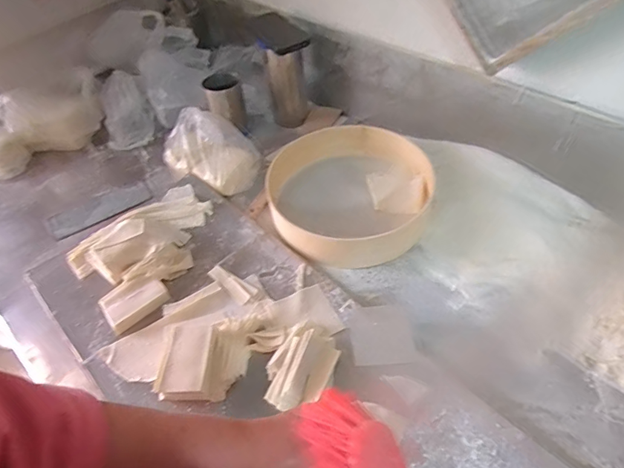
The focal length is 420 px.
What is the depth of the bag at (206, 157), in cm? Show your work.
Edges: (170, 133), (260, 171)
Real size ~ 19.8 cm
Size in the image = sqrt((260 - 170)**2 + (171 - 133)**2) = 98 px
Depth = focal length * real size / size in the image = 420 * 19.8 / 98 = 84.9 cm
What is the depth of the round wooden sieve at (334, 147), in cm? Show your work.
Edges: (264, 192), (434, 192)
Real size ~ 31.7 cm
Size in the image = 434 - 264 = 170 px
Depth = focal length * real size / size in the image = 420 * 31.7 / 170 = 78.3 cm
